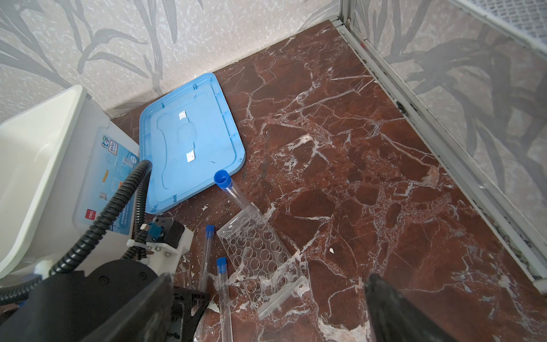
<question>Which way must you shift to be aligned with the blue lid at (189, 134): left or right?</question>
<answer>Left, I think.</answer>
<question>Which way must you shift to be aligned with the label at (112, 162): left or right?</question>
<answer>Left, I think.</answer>
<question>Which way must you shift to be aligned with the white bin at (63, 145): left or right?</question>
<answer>Left, I think.</answer>
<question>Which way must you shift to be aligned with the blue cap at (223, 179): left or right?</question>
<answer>Left, I think.</answer>
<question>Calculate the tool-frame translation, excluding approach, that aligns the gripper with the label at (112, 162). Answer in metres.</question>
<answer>In the gripper frame, pointing the fingers straight at the label at (112, 162) calls for a shift of 0.312 m to the left and 0.073 m down.</answer>
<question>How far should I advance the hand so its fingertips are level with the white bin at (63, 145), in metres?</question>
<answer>Around 0.229 m to go.</answer>
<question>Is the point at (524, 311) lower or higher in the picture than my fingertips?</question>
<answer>In the picture, the point at (524, 311) appears lower than the fingertips.</answer>
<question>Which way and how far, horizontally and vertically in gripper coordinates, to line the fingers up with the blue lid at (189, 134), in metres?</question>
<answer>It's 0.185 m to the left and 0.049 m down.</answer>
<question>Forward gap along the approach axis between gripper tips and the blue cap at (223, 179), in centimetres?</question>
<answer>11.5 cm or so.</answer>
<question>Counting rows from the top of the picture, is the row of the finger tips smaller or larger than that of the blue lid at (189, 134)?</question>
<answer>The row number is larger for the finger tips.</answer>
